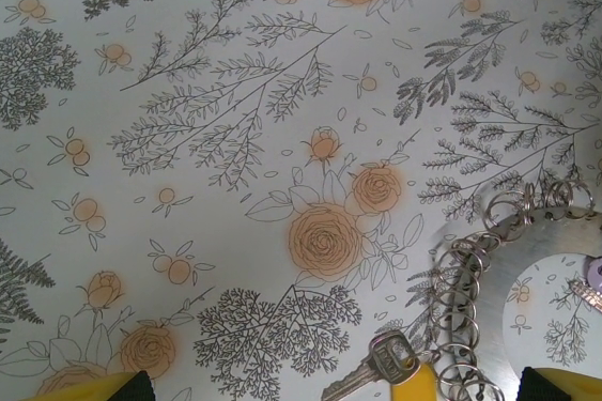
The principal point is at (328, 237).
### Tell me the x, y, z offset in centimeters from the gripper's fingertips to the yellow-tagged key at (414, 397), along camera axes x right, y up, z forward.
4.1, -4.6, 11.4

